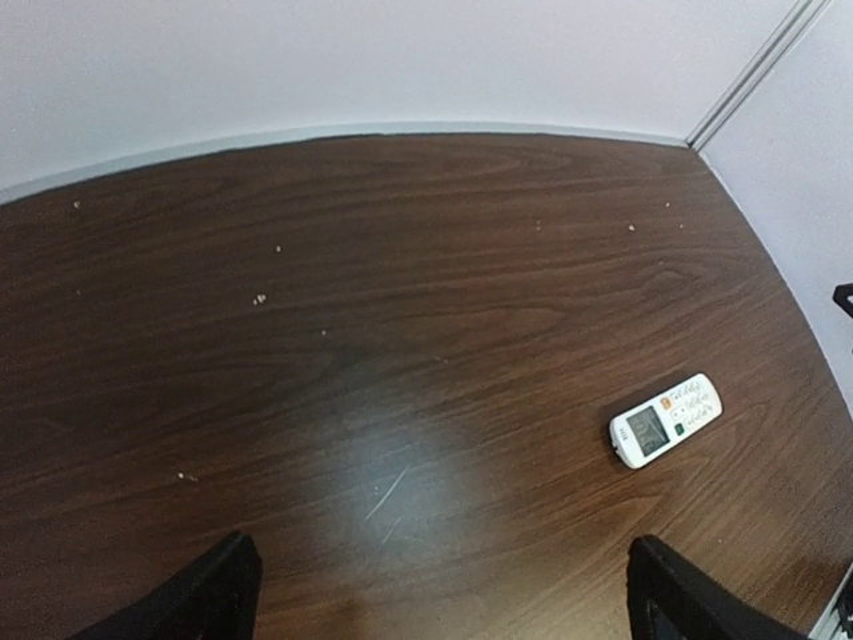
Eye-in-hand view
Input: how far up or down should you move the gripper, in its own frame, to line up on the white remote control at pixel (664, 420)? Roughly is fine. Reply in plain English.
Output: The gripper's vertical error to the white remote control at pixel (664, 420), expressed in its own frame, is 13 cm down.
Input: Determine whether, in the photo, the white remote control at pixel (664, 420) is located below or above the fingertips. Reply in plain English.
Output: The white remote control at pixel (664, 420) appears above the fingertips in the photo.
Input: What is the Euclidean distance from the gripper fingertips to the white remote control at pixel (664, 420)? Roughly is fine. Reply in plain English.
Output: The white remote control at pixel (664, 420) lies roughly 32 cm from the fingertips.
